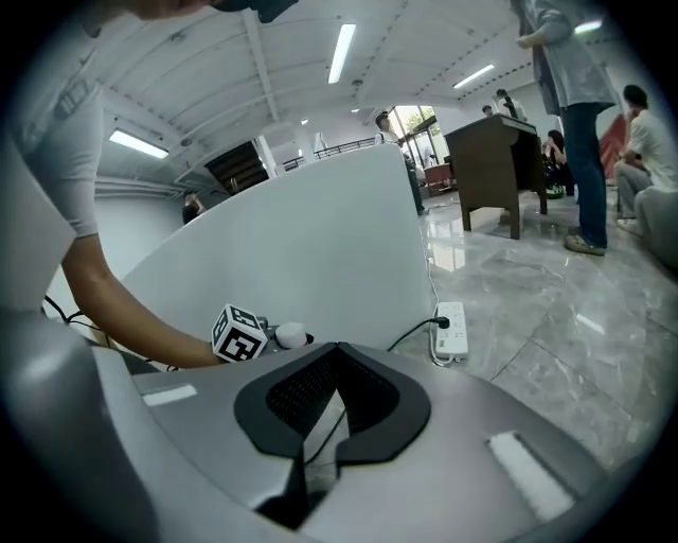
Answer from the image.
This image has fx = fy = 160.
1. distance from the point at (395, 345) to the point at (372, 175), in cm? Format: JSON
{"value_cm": 49.1}
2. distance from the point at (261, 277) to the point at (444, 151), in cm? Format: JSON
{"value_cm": 734.7}
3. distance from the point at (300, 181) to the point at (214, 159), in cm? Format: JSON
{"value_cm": 442.0}
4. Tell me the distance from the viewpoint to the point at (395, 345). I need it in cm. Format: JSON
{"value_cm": 46.9}
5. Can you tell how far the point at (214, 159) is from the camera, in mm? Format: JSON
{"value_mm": 2751}
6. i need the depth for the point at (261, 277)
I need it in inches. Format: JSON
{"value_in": 13.7}
